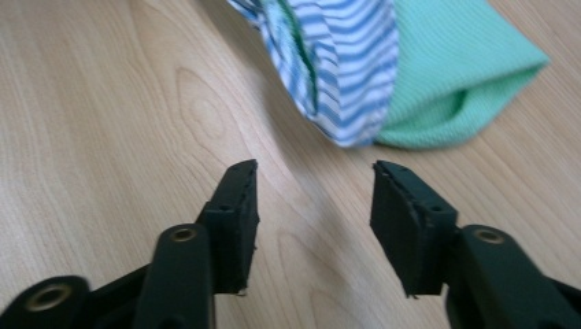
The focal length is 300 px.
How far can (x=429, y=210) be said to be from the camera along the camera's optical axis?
71 millimetres

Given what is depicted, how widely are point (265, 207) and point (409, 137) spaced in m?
0.079

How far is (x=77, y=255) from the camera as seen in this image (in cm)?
12.2

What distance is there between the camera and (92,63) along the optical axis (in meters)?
0.150

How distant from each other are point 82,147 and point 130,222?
43 mm

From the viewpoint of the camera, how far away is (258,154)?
14.4 cm

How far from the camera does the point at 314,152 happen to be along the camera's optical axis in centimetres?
14.7

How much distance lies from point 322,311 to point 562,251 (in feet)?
0.396

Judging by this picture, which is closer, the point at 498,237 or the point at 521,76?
the point at 498,237

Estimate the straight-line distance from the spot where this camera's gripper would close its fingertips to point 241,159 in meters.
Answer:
0.045

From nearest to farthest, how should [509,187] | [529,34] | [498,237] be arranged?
[498,237]
[509,187]
[529,34]

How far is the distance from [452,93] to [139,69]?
163 millimetres

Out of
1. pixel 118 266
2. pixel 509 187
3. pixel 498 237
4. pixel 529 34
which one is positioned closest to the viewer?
pixel 498 237

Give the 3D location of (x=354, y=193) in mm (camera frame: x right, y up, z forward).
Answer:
(31, -14, 142)

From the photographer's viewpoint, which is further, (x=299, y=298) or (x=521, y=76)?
(x=521, y=76)

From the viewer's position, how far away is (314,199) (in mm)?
140

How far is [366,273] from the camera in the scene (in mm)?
131

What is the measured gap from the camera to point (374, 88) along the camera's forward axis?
0.137 meters

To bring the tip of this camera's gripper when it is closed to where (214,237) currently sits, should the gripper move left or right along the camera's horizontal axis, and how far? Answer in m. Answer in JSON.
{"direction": "left", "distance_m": 0.027}

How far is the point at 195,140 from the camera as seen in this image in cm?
14.3

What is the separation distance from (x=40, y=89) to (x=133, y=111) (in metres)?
0.046

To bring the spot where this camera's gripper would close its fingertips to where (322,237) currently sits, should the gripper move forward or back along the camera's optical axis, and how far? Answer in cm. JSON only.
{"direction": "forward", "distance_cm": 2.2}

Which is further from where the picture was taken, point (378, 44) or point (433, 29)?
point (433, 29)

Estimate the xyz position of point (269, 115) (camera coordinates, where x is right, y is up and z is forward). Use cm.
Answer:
(-1.0, 2.5, 15.1)

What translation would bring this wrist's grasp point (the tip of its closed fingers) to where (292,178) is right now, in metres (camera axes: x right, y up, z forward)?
(-0.007, 0.002, 0.029)

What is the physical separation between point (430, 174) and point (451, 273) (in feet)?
0.292

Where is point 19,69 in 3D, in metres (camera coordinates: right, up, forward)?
(-0.132, 0.047, 0.145)
